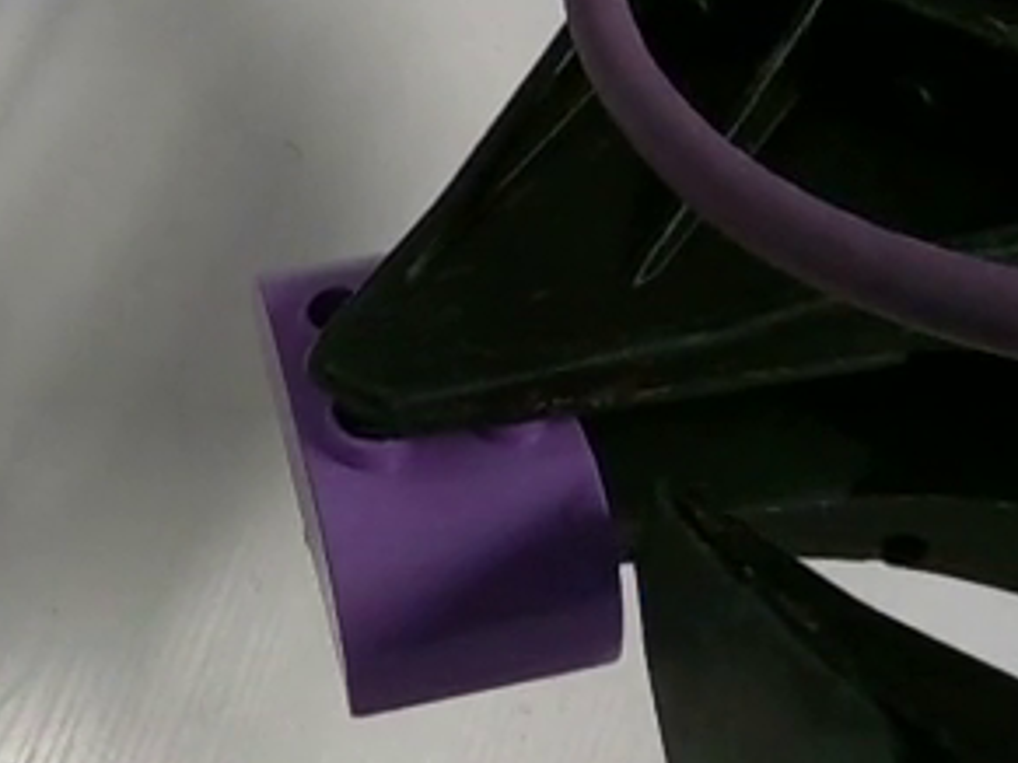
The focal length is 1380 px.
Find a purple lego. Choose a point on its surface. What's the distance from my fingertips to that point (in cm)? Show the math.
Where the fingertips would meet: at (289, 520), depth: about 14.9 cm
Purple lego: at (467, 547), depth: about 15.3 cm
Ahead = object depth - fingertip depth = 15.3 - 14.9 = 0.4 cm
Right of the fingertips: about 2.0 cm
Down from the fingertips: about 0.4 cm
Total distance = sqrt(ahead^2 + right^2 + down^2) = sqrt(0.4^2 + 2.0^2 + 0.4^2) = 2.1 cm
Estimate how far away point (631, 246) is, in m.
0.155
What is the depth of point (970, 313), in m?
0.117
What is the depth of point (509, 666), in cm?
15.8
